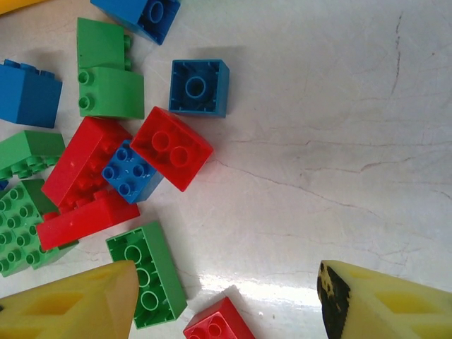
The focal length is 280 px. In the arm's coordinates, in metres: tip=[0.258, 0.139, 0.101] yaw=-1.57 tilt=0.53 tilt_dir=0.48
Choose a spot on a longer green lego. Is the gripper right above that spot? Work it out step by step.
Longer green lego: pixel (162, 301)
Spot straight below the gripper: (262, 225)
Offset right in the picture ≈ -0.067 m
Offset up in the picture ≈ -0.052 m
Picture right, in the arm's axes = (cos(yaw), sin(yaw)) = (cos(-1.57), sin(-1.57)) = (0.001, -1.000)
Picture up, in the arm's axes = (-sin(yaw), cos(yaw)) = (1.000, 0.001)
Move = offset right · picture right + offset up · picture up = -0.067 · (0.001, -1.000) + (-0.052) · (1.000, 0.001) = (-0.052, 0.067) m
Target = tip + move = (0.258, 0.139) + (-0.052, 0.067) = (0.206, 0.206) m
Length of the move = √((-0.052)² + 0.067²) = 0.085 m
Lined up (within 0.02 m)? 0.085 ≥ 0.02, so no
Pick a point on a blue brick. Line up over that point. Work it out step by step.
Blue brick: pixel (30, 91)
Spot straight below the gripper: (262, 225)
Offset right in the picture ≈ -0.164 m
Offset up in the picture ≈ 0.095 m
Picture right, in the arm's axes = (cos(yaw), sin(yaw)) = (cos(-1.57), sin(-1.57)) = (0.001, -1.000)
Picture up, in the arm's axes = (-sin(yaw), cos(yaw)) = (1.000, 0.001)
Move = offset right · picture right + offset up · picture up = -0.164 · (0.001, -1.000) + 0.095 · (1.000, 0.001) = (0.095, 0.164) m
Target = tip + move = (0.258, 0.139) + (0.095, 0.164) = (0.353, 0.303) m
Length of the move = √(0.095² + 0.164²) = 0.190 m
Lined up already (within 0.02 m)? 0.190 ≥ 0.02, so no
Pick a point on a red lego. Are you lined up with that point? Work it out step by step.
Red lego: pixel (164, 141)
Spot straight below the gripper: (262, 225)
Offset right in the picture ≈ -0.060 m
Offset up in the picture ≈ 0.055 m
Picture right, in the arm's axes = (cos(yaw), sin(yaw)) = (cos(-1.57), sin(-1.57)) = (0.001, -1.000)
Picture up, in the arm's axes = (-sin(yaw), cos(yaw)) = (1.000, 0.001)
Move = offset right · picture right + offset up · picture up = -0.060 · (0.001, -1.000) + 0.055 · (1.000, 0.001) = (0.055, 0.060) m
Target = tip + move = (0.258, 0.139) + (0.055, 0.060) = (0.313, 0.199) m
Length of the move = √(0.055² + 0.060²) = 0.081 m
Lined up (within 0.02 m)? 0.081 ≥ 0.02, so no
